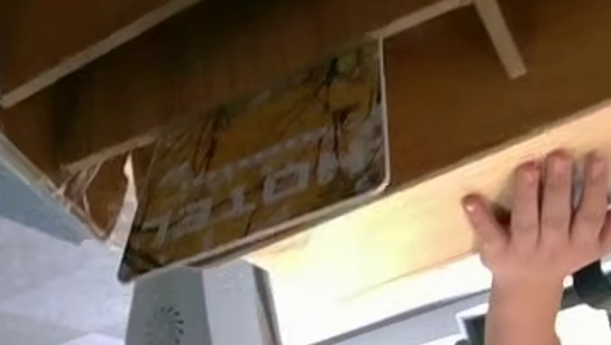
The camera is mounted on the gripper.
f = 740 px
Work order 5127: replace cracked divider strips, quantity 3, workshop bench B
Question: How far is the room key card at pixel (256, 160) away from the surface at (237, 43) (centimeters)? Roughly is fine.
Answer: 4

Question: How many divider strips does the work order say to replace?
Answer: 3 strips

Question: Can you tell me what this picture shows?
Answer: A tilted close-up shows a dark, glossy card with pale lettering against a wooden compartmented structure, with a person's hand touching the wood at the right.

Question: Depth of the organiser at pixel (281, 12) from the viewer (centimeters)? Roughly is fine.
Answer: 17

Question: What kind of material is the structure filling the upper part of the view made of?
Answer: It looks like brown wood, with thin strips or dividers.

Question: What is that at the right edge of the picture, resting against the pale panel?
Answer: A person's hand

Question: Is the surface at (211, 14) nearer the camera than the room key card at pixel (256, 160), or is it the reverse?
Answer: room key card at pixel (256, 160)

